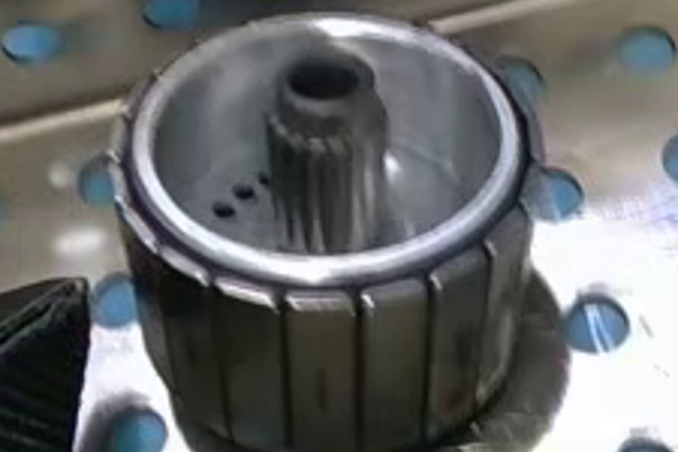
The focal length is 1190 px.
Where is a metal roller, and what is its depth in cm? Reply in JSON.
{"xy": [317, 167], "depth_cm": 8.6}
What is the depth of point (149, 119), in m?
0.088
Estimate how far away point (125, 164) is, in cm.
8.7
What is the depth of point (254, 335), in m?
0.090
